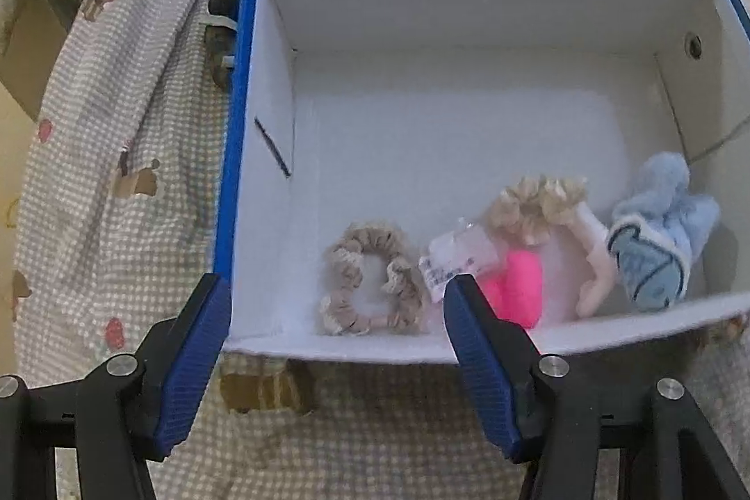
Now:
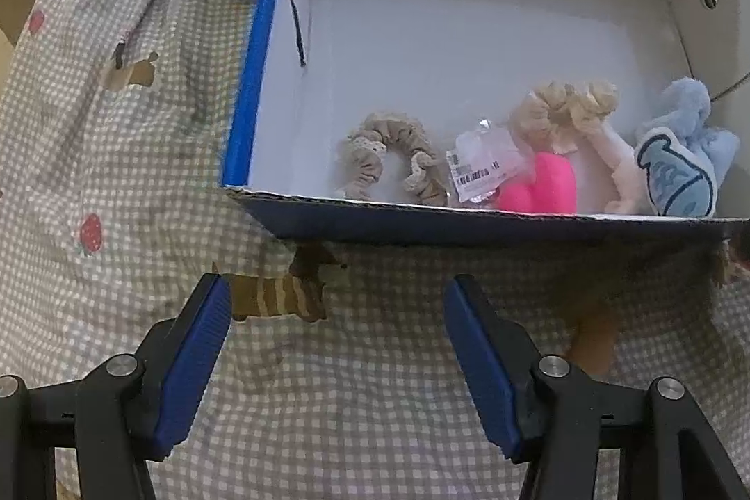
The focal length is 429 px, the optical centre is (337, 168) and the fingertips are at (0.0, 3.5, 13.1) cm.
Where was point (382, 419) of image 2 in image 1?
[364, 492]
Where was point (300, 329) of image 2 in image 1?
[294, 420]
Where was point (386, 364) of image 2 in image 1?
[369, 444]
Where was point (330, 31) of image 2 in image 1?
[314, 137]
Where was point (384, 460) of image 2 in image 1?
out of view
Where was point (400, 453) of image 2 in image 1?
out of view
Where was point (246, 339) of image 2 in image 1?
[250, 428]
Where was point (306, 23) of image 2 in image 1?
[288, 134]
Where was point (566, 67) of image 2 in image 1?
[543, 149]
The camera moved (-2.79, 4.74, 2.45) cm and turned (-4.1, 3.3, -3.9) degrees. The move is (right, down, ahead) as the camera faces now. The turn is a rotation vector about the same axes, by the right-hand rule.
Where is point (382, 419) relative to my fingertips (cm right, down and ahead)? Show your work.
In image 1: (364, 492)
Lens distortion: too large to triangulate
Estimated depth ~ 16.8 cm
Right of the camera ~ 2.0 cm
Down from the camera ~ 11.3 cm
Offset = (right, down, depth) - fingertips = (2.0, 11.3, 16.8) - (0.0, 3.5, 13.1) = (2.0, 7.8, 3.7) cm
Between the fingers? no
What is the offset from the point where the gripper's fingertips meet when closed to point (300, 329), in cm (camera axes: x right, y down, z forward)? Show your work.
In image 1: (294, 420)
Lens distortion: too large to triangulate
Estimated depth ~ 19.5 cm
Right of the camera ~ -1.8 cm
Down from the camera ~ 7.7 cm
Offset = (right, down, depth) - fingertips = (-1.8, 7.7, 19.5) - (0.0, 3.5, 13.1) = (-1.8, 4.2, 6.4) cm
Between the fingers? no
